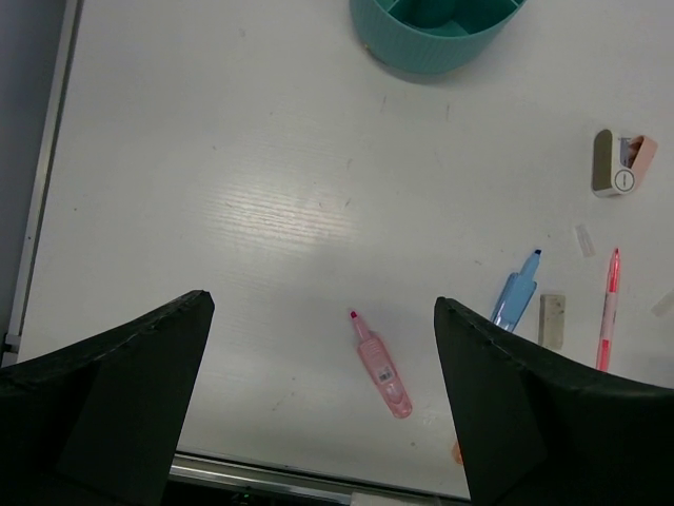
Operator: Please report the distance between the lens and the pink marker at pixel 377,363. Answer in centimeters. Number only.
Robot: 40.3
Operator: open gripper how much for the pink marker at pixel 377,363, in centimeters? Number only.
Robot: 2.5
Operator: Give the depth of the blue marker at pixel 520,287 relative to the camera. Answer in centimeters. Number only.
Robot: 40.5
Operator: What's the physical length of the pink marker at pixel 377,363, in centimeters? Number only.
Robot: 11.8
Operator: Compare the depth of the tan eraser at pixel 553,305 and the round teal organiser. Which is farther?
Robot: tan eraser
Operator: How much is the distance from the blue marker at pixel 520,287 to the tan eraser at pixel 553,305, in centimeters? Number only.
Robot: 3.9
